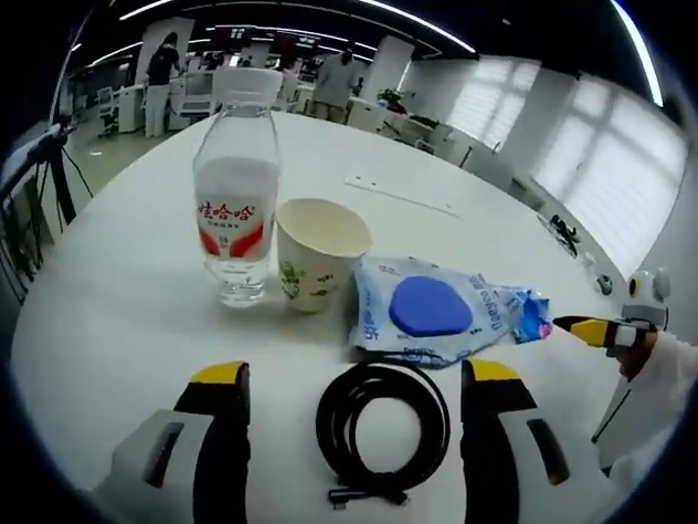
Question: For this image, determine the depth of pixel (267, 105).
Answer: ~9.9 centimeters

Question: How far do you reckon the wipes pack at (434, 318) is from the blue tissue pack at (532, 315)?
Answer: ~23.7 centimeters

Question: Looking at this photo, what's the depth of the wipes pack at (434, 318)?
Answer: ~23.1 centimeters

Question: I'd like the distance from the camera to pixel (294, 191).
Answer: ~35.3 centimeters

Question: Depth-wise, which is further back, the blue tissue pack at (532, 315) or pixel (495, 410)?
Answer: the blue tissue pack at (532, 315)

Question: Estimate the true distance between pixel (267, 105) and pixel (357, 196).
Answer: ~31.2 centimeters

